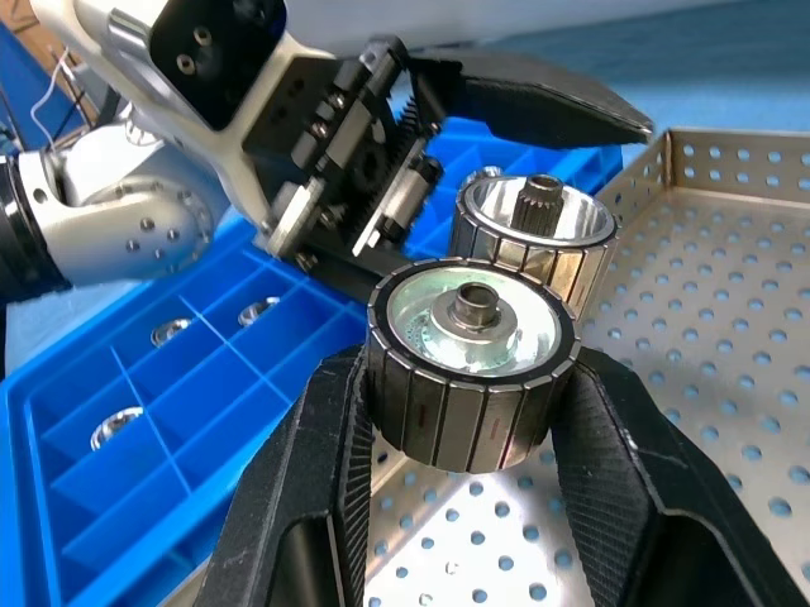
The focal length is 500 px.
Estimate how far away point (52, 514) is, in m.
0.23
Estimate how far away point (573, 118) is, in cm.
13.0
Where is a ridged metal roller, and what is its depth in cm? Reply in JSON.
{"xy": [473, 344], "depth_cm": 7.8}
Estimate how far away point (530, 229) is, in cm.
10.4
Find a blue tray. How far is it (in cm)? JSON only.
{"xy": [108, 525], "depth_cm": 21.5}
